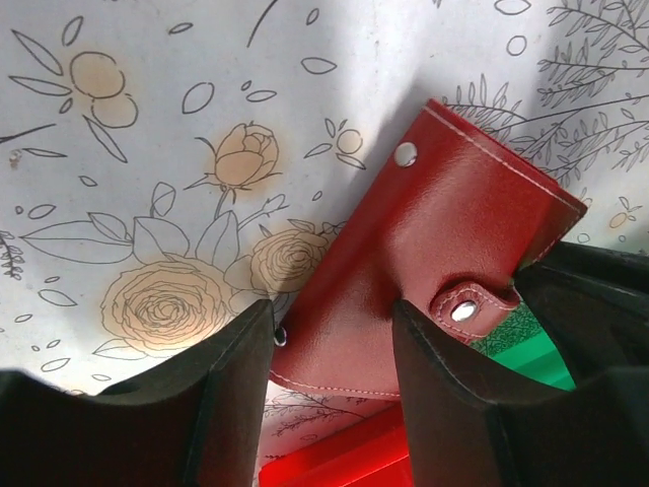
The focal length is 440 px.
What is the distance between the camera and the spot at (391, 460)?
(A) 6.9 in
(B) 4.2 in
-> (A) 6.9 in
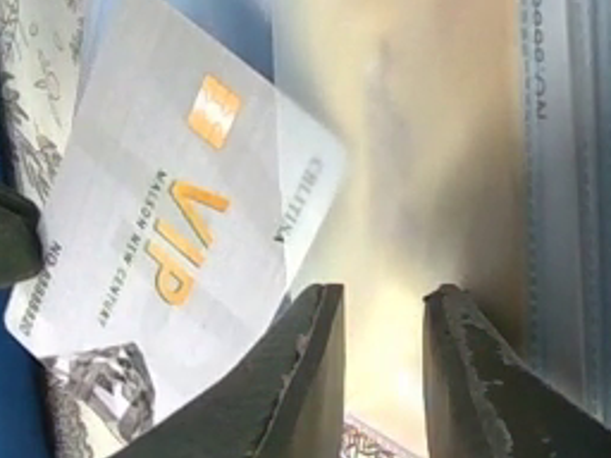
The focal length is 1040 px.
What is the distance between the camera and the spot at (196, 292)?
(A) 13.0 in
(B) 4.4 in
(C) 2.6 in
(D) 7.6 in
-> (D) 7.6 in
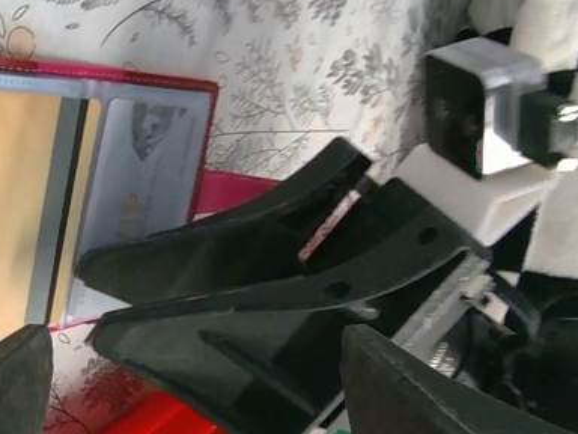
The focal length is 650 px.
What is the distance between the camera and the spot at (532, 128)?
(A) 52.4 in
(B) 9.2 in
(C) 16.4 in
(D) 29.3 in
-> (B) 9.2 in
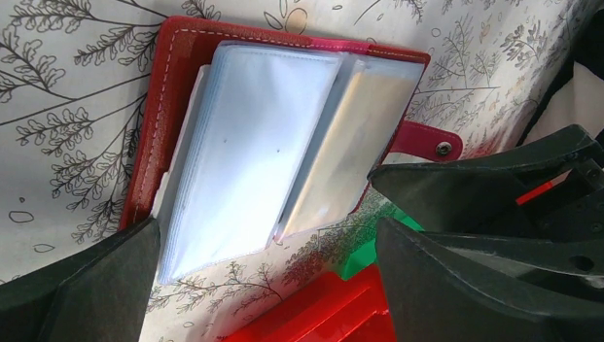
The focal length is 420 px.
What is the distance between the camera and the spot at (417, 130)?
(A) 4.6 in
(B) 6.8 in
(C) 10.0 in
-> (C) 10.0 in
